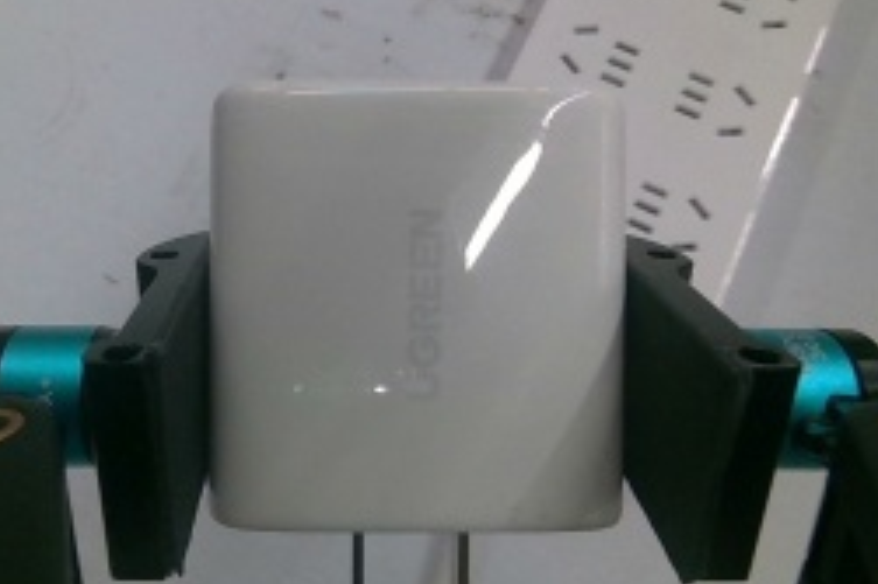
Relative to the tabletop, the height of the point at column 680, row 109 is 25 millimeters.
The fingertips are 135 millimeters off the tabletop.
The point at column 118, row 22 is 0 millimeters above the tabletop.
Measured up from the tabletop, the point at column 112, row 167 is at 0 millimeters.
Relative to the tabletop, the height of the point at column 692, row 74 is 27 millimeters.
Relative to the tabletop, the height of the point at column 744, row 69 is 27 millimeters.
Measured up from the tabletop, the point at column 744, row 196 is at 28 millimeters.
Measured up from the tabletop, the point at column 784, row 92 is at 27 millimeters.
